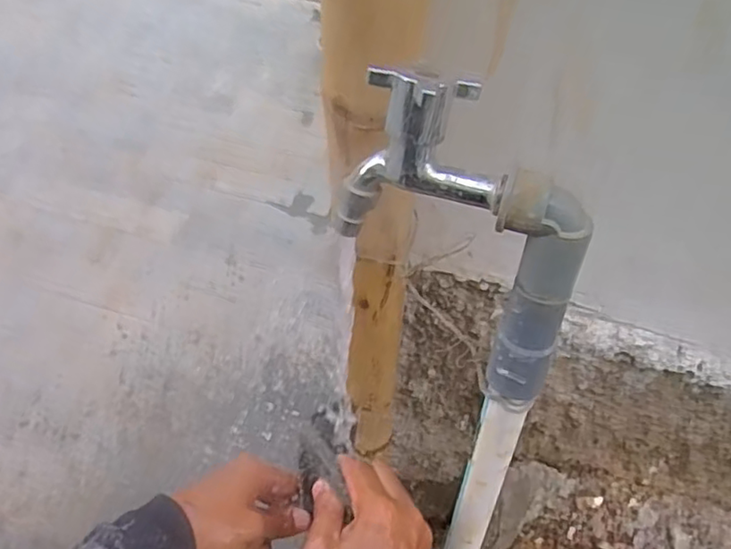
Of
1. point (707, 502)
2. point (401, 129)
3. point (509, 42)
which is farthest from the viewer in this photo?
point (707, 502)

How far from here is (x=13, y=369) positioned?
1655 mm

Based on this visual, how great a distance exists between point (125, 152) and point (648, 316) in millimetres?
2201

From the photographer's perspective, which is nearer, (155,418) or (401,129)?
(401,129)

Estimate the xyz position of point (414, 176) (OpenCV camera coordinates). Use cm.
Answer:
(2.3, -4.7, 30.4)

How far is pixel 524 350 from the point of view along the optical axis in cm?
33.5

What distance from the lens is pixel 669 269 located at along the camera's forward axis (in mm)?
497

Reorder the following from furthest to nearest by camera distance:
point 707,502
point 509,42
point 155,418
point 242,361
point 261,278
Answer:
point 261,278 → point 242,361 → point 155,418 → point 707,502 → point 509,42

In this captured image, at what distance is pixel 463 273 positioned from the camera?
54.4cm

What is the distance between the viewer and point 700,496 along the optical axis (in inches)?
27.72

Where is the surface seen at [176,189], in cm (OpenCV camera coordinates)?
(-66.7, -30.1, 223.7)

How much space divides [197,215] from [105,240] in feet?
1.008

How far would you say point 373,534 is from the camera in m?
0.403

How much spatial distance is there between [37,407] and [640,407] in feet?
4.842

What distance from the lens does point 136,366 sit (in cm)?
167.9

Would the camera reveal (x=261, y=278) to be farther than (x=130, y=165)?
No

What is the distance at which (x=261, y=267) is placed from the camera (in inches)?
80.08

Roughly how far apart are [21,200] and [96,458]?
1089mm

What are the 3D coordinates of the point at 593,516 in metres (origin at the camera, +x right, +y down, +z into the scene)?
(0.257, 0.272, 0.714)

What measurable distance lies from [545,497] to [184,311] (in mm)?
1350

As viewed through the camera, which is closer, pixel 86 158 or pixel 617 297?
pixel 617 297

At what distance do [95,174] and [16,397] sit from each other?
3.075 ft

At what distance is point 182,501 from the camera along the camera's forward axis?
419 millimetres
